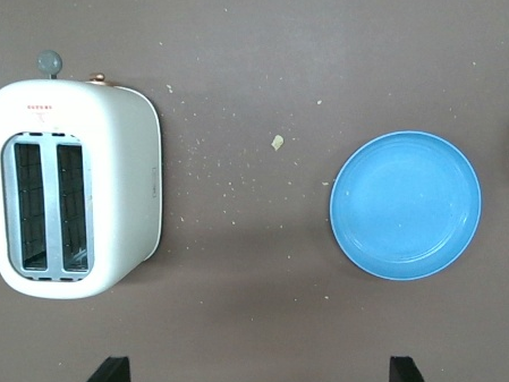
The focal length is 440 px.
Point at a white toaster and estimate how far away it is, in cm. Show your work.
Position in the image: (73, 192)
Edges: (69, 81), (69, 298)
Size in the image = 298 - 81 = 217 px
Actual size: about 21.7 cm
Depth = focal length * actual size / size in the image = 440 * 21.7 / 217 = 44.0 cm
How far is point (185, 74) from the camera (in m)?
0.568
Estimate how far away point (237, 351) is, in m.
0.635
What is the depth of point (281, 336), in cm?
63.1
